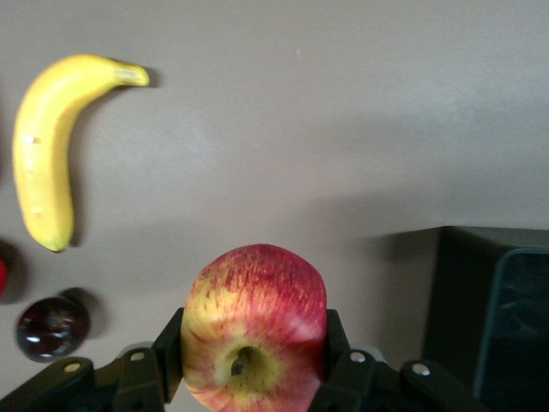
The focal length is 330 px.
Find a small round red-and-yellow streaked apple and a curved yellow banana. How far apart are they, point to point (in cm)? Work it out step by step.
Small round red-and-yellow streaked apple: pixel (254, 321), depth ≈ 12.3 cm
Curved yellow banana: pixel (79, 79), depth ≈ 27.5 cm
Gap across the image ≈ 21.7 cm
Depth gap = 27.5 - 12.3 = 15.2 cm
Total distance = √(gap across the image² + depth gap²) = √(21.7² + 15.2²) = 26.5 cm
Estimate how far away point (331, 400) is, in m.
0.085
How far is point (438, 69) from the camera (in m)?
0.301
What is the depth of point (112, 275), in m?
0.342
